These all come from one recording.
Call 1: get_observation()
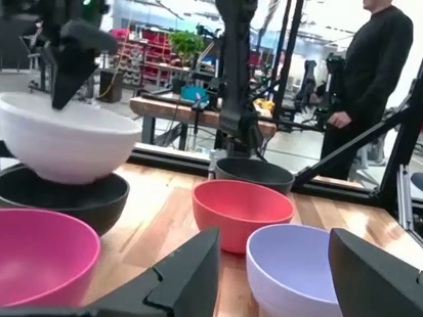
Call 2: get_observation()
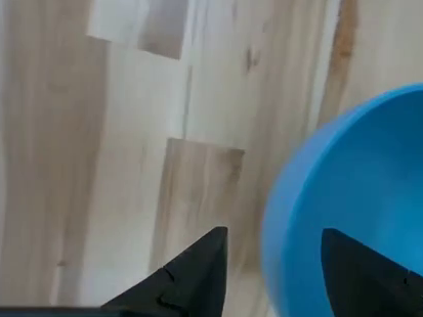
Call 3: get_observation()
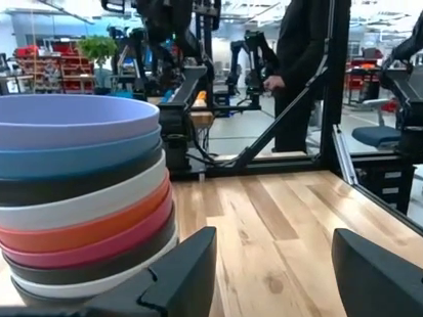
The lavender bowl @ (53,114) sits 30 centimeters from the gripper's fingertips.
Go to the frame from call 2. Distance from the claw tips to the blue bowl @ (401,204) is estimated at 13 centimeters.
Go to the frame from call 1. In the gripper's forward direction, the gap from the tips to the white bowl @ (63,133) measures 28 centimeters.
